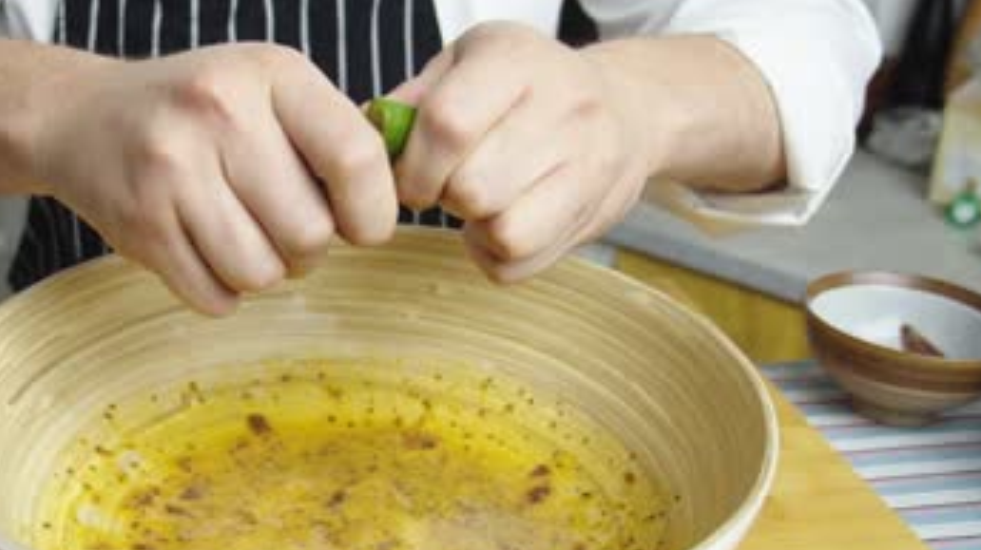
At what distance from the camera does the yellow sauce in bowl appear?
approximately 75cm

